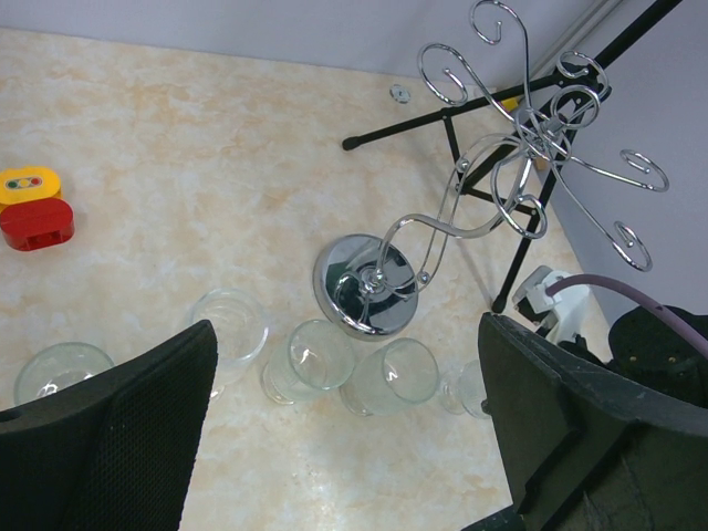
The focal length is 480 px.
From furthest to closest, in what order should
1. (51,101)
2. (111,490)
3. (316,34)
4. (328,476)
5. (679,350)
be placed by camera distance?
(316,34), (51,101), (328,476), (679,350), (111,490)

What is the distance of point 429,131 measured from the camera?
0.84 meters

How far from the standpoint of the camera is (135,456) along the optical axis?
0.09m

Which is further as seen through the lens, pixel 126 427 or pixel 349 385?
pixel 349 385

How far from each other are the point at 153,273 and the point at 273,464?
243mm

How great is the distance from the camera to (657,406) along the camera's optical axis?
0.08 m

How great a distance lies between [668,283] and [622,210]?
5.85 inches

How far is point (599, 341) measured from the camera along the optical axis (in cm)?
79.3

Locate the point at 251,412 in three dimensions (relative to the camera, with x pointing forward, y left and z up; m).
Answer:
(0.509, 0.109, -0.156)

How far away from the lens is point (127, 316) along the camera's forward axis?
0.50m

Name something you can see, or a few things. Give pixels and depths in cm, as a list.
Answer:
- yellow block [22,184]: 47.7 cm

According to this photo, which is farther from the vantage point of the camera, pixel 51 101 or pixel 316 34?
pixel 316 34

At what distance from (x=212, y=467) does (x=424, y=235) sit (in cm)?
43.0

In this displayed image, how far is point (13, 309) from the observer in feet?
1.50

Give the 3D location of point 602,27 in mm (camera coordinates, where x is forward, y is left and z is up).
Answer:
(852, -447, 429)

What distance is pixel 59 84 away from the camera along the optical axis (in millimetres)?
575

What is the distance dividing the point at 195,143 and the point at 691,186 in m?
0.75

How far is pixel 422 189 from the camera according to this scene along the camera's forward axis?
0.77 metres
